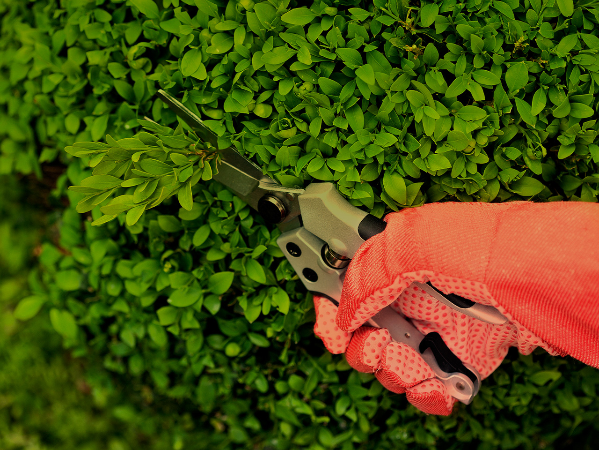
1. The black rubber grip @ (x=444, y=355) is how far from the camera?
Estimated at 263 millimetres.
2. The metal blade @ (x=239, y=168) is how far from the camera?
Estimated at 273 millimetres.
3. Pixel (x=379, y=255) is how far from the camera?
Estimated at 232 millimetres.
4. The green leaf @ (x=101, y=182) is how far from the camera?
Estimated at 233 millimetres.
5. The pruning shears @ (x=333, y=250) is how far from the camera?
Estimated at 261 millimetres.
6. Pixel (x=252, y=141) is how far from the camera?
Estimated at 267 millimetres.
